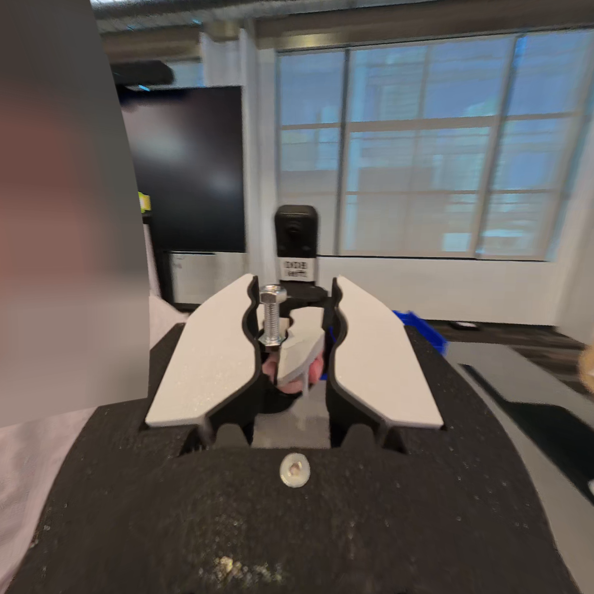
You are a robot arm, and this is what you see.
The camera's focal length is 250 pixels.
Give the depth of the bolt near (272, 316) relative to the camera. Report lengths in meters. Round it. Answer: Approximately 0.16 m
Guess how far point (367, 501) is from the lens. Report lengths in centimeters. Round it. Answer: Approximately 4 cm
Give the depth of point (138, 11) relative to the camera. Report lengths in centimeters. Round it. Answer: Approximately 194 cm
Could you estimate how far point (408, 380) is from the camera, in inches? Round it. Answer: Approximately 3 in
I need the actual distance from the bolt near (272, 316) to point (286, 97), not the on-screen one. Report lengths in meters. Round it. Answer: Approximately 3.25 m
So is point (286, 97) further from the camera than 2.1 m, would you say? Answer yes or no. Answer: Yes
